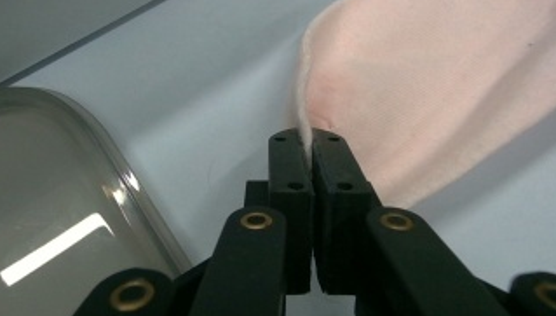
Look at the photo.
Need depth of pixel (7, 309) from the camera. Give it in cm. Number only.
10
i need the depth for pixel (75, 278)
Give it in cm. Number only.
10
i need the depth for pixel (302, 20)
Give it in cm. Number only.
14
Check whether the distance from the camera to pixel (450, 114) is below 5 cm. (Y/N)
N.
